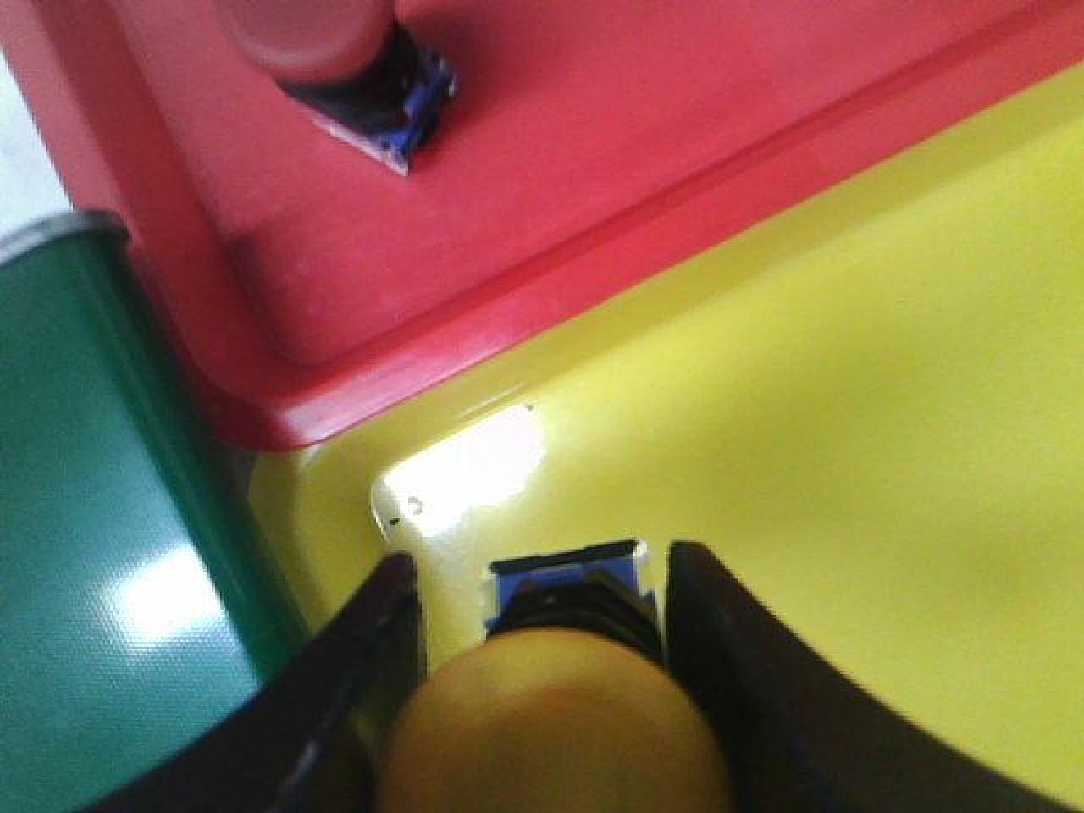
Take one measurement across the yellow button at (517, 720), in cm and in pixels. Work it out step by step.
Real size ≈ 3.1 cm
Edges: (397, 720), (705, 720)
Size in pixels = 705 - 397 = 308 px
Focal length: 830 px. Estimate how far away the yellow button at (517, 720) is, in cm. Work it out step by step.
Depth = focal length * real size / size in pixels = 830 * 3.1 / 308 = 8.4 cm
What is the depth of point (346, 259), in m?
0.24
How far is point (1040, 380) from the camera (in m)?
0.23
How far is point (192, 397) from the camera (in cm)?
19.0
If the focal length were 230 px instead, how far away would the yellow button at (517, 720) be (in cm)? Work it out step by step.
Depth = focal length * real size / size in pixels = 230 * 3.1 / 308 = 2.3 cm
